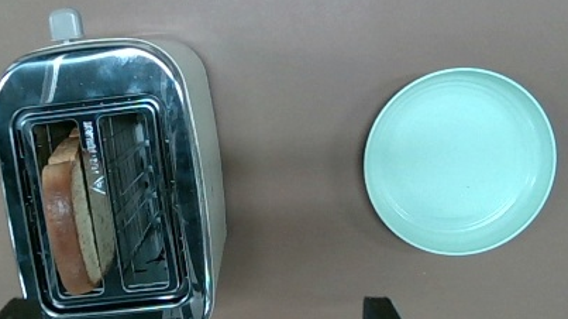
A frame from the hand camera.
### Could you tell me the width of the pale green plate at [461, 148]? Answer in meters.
about 0.199 meters

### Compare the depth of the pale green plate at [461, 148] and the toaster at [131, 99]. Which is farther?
the pale green plate

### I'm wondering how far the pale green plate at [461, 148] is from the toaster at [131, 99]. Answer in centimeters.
about 36.5 centimeters

